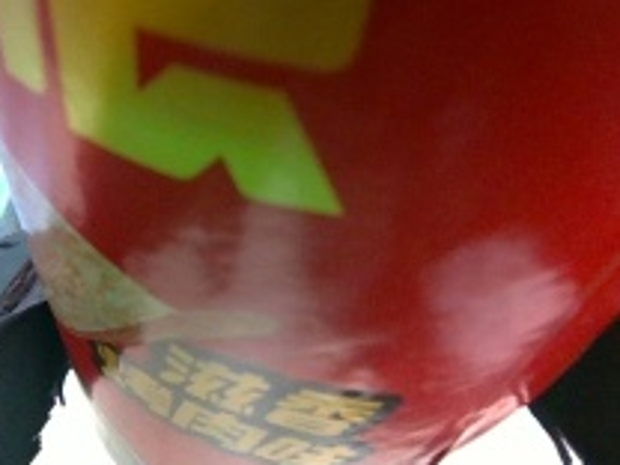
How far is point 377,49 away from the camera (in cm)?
3.6

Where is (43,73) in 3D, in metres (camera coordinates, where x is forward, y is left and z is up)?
(0.041, 0.018, 0.011)

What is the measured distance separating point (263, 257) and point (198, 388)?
0.021 meters

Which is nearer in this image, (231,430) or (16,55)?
(16,55)

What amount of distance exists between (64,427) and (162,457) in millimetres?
296

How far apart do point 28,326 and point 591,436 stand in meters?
0.077

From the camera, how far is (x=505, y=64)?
3.6 cm

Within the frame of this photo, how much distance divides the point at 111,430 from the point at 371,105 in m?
0.059

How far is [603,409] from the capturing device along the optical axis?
9.1cm

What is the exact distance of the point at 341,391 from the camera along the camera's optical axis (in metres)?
0.061

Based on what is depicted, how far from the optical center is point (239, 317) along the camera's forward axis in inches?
2.11

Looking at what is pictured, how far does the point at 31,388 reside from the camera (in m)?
0.081

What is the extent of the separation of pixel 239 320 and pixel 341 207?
16mm

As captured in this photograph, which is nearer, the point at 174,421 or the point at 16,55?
the point at 16,55

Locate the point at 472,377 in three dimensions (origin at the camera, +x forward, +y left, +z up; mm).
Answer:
(63, -15, -14)

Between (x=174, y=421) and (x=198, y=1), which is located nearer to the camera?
(x=198, y=1)

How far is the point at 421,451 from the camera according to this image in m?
0.075

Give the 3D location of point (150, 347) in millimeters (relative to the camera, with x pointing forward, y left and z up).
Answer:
(60, 15, -11)

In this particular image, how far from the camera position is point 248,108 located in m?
0.039

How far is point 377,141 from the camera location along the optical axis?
4.0cm
